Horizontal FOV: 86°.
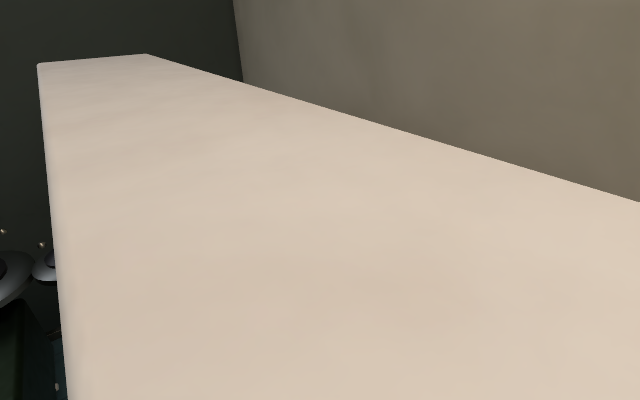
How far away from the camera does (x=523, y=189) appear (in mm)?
194

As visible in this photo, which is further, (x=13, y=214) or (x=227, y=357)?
(x=13, y=214)

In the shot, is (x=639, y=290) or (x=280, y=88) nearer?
(x=639, y=290)

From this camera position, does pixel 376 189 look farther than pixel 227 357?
Yes

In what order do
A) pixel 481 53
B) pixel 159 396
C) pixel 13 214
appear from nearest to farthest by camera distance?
pixel 159 396 → pixel 481 53 → pixel 13 214

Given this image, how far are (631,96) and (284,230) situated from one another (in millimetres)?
730

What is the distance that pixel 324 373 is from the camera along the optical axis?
0.100 metres

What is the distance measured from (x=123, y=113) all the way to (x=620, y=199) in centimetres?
43.1

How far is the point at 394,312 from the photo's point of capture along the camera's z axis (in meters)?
0.119

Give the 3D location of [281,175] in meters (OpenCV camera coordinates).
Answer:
(-0.025, -0.016, 0.221)

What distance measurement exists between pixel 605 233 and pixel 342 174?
13.6 centimetres

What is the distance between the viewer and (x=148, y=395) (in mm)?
96

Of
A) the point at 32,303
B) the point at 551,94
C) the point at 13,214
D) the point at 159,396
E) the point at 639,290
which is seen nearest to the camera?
the point at 159,396

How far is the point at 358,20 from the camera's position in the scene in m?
1.037

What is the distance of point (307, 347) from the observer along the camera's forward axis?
108 millimetres

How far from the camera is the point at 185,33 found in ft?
5.113

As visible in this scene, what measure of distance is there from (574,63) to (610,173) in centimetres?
22.0

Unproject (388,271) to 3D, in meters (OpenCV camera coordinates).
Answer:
(0.028, 0.029, 0.137)

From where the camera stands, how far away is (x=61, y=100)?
1.450 ft

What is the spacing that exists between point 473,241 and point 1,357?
3.540 ft

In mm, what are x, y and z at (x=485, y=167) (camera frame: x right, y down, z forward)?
(107, -21, 222)

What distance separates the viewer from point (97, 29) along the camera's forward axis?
1367mm

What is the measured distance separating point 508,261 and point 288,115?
0.258 metres
